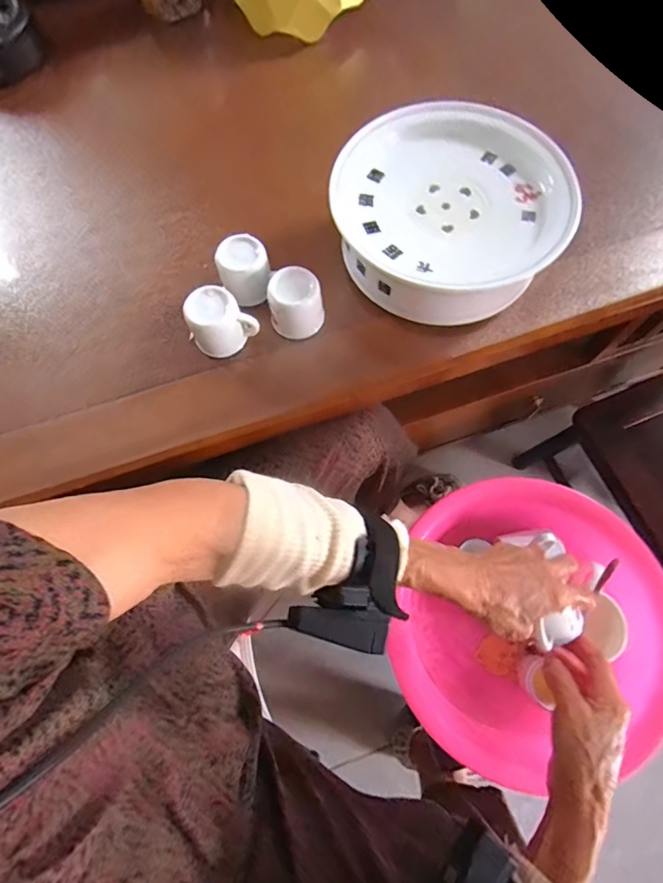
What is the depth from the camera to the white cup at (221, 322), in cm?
44.4
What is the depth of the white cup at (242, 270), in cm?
45.8
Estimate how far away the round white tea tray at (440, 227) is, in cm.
45.0
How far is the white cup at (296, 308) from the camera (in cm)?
44.7
